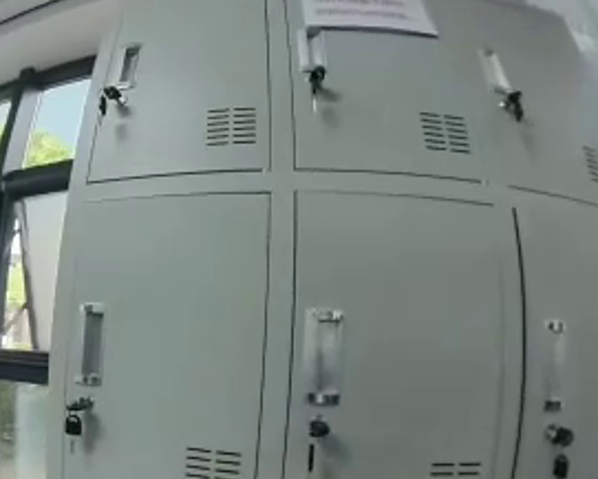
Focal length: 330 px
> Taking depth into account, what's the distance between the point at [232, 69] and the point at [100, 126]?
about 215 mm
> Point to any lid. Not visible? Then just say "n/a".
n/a
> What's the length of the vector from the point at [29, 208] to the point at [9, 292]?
about 409 mm
